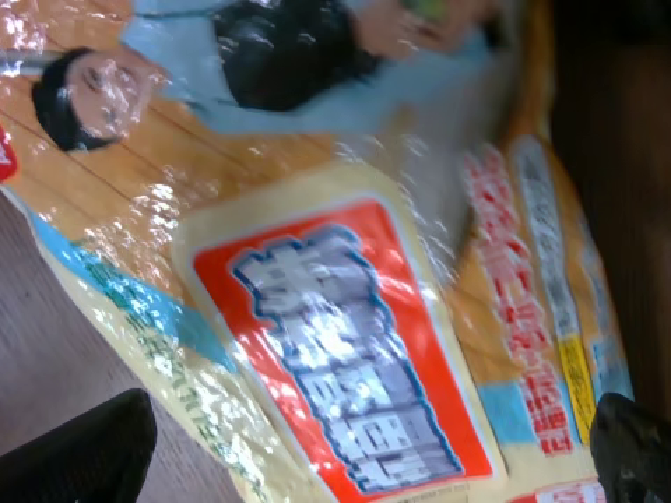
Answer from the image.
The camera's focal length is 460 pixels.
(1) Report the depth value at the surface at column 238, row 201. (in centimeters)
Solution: Roughly 9.1 centimeters from the viewpoint.
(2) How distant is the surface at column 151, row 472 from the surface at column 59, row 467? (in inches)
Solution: I'd say 4.5 inches.
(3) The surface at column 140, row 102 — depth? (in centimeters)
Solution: Maybe 8.8 centimeters.
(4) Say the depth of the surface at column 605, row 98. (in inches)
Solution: It's 4.1 inches away.
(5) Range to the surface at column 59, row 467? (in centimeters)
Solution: About 7.1 centimeters from the camera.
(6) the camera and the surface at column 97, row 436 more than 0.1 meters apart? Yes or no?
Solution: No
